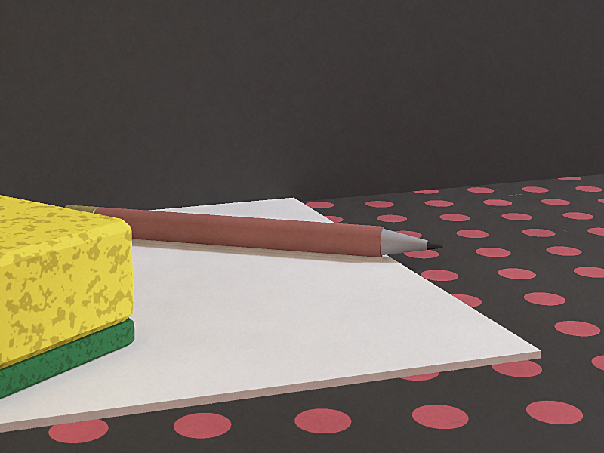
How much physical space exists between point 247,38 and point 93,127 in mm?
67

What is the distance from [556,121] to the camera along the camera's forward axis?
17.30 inches

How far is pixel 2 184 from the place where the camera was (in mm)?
342

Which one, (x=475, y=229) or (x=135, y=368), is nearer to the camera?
(x=135, y=368)

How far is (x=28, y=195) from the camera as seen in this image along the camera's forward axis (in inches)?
13.64

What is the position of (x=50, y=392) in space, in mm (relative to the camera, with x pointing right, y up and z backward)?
(-53, -35, -205)

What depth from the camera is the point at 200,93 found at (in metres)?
0.365

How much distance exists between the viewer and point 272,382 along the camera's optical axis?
8.33 inches

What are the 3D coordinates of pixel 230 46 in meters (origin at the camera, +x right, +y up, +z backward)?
(-0.027, 0.068, -0.366)

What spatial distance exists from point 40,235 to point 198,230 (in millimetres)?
107

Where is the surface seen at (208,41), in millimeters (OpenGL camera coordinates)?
(-35, 69, -362)

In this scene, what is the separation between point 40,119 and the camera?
1.123 ft

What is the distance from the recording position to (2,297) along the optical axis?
0.196 m

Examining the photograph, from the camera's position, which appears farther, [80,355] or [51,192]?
[51,192]

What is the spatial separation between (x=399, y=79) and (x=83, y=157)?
0.437ft

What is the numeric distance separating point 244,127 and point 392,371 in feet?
0.582

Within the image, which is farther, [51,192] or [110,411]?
[51,192]

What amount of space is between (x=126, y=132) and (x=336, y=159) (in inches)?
3.46

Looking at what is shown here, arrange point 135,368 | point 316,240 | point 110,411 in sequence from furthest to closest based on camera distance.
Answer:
point 316,240 > point 135,368 > point 110,411

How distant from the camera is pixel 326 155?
394 mm

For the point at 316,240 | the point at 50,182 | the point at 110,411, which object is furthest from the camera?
the point at 50,182

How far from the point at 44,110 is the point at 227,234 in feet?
0.277

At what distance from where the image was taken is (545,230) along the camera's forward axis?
35.2cm
